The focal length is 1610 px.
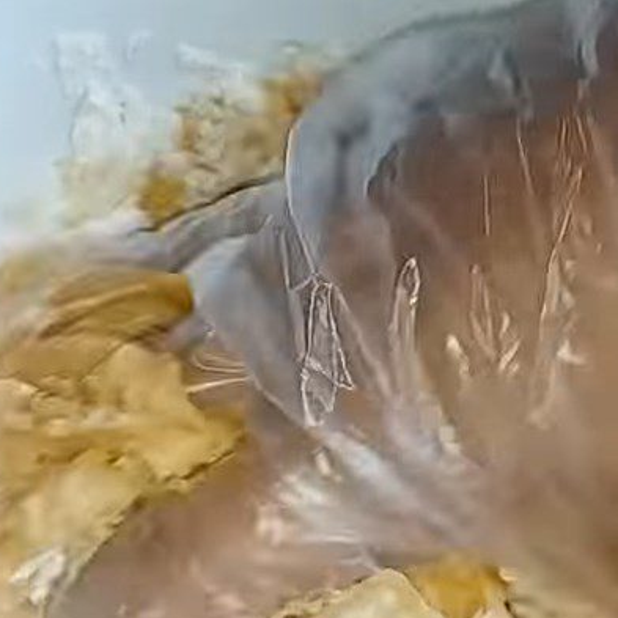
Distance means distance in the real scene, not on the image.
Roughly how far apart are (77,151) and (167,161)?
0.03 m

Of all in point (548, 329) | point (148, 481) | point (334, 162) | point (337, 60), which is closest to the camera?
point (548, 329)

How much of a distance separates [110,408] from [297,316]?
0.10 m

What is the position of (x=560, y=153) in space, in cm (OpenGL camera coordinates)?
(6, 3, -36)

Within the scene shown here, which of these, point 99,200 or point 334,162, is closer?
point 334,162

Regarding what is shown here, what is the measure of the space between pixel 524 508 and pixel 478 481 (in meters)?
0.01

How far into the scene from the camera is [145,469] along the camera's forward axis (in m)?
0.50

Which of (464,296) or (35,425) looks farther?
(35,425)

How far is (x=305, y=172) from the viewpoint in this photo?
0.43 meters

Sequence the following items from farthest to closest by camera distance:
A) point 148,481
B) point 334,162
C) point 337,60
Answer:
1. point 337,60
2. point 148,481
3. point 334,162

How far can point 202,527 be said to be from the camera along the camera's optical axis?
0.47 meters

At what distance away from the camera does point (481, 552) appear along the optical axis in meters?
0.44

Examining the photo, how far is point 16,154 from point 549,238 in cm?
28

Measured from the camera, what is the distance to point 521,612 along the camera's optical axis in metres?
0.48

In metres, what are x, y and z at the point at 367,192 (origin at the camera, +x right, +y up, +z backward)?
(0.01, 0.03, -0.40)

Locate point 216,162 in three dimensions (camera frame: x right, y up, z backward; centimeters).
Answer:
(-3, 5, -61)

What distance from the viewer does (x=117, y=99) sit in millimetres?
592

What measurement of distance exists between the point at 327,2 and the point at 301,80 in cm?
3

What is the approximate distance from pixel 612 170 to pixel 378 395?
0.29 feet

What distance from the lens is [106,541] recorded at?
50 cm

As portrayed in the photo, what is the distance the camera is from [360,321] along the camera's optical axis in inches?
15.6

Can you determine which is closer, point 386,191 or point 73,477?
point 386,191

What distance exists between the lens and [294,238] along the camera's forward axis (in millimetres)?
448
